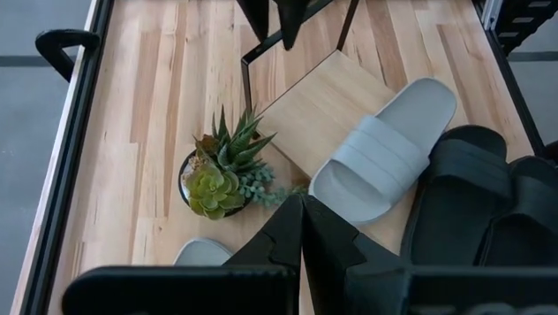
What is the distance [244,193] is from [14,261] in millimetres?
1324

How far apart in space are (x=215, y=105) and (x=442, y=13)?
494mm

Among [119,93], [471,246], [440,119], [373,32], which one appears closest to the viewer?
[471,246]

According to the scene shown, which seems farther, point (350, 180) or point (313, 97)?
point (313, 97)

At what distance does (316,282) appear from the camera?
81 mm

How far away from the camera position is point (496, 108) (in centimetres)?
49.4

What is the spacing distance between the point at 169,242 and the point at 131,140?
0.173 m

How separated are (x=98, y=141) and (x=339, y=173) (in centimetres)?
37.0

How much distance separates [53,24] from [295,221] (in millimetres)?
2114

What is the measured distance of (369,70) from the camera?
51.4 centimetres

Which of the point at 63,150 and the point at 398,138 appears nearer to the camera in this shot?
the point at 398,138

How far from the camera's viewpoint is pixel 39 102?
1.392 meters

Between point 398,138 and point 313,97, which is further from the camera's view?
point 313,97

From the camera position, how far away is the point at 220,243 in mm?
383

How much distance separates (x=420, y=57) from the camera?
1.737 ft

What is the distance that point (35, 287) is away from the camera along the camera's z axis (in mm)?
357

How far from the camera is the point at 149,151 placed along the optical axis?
441 mm

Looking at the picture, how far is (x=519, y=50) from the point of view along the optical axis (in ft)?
5.159

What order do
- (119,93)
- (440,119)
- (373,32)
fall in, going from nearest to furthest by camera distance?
(440,119), (119,93), (373,32)

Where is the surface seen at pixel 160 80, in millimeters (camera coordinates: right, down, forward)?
(-203, -131, 489)

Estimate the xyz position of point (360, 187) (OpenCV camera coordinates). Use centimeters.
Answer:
(10.1, 3.7, 35.3)

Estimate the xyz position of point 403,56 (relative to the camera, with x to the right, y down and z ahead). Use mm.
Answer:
(230, -188, 529)

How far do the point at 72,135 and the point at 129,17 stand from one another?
0.844 feet
